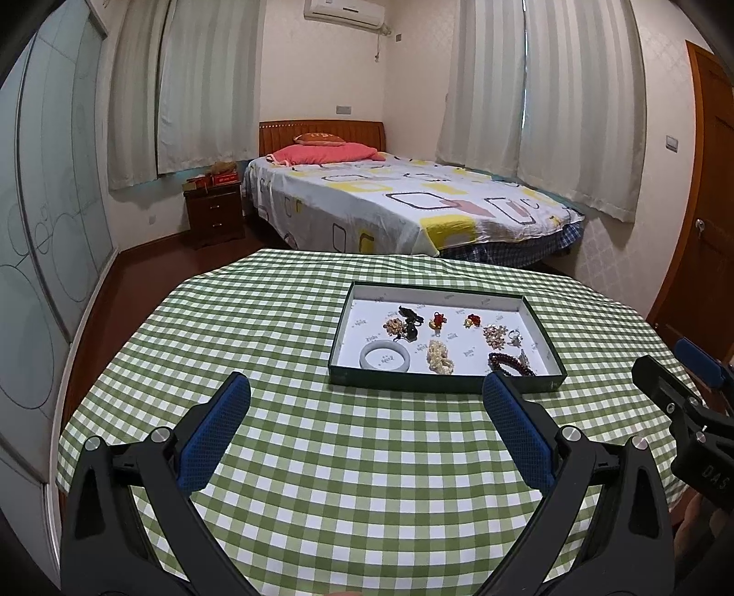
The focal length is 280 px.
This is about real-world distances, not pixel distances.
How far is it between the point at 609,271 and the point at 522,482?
5.922 ft

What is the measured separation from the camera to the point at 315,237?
1.241 m

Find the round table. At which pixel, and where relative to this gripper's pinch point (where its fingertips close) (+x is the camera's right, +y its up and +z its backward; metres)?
(321, 459), offset (-0.048, -0.137, -0.129)

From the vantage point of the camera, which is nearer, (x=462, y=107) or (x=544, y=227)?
(x=544, y=227)

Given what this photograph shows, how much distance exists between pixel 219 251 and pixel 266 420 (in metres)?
1.964

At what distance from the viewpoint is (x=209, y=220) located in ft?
6.221

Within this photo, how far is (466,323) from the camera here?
458mm

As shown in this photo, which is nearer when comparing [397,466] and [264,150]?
[397,466]

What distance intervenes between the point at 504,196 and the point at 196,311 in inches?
55.27

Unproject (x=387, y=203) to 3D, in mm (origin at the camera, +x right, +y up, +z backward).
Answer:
(63, 290, -858)

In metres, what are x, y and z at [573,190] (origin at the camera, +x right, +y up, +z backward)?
(1.269, 0.648, -1.316)

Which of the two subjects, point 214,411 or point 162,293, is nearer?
point 214,411

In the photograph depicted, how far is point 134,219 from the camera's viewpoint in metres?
1.753

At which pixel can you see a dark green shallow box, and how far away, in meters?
(441, 384), 0.329 meters

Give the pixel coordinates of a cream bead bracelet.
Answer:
[439, 358]

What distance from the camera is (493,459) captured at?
0.253 m

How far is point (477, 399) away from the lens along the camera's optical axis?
32.9cm

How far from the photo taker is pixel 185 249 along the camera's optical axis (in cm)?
194.3

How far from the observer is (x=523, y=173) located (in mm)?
1631

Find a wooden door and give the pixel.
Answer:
(707,257)

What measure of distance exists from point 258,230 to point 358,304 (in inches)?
81.31

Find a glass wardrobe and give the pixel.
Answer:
(41, 229)

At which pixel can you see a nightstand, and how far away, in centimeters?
(214, 213), 189.9 centimeters
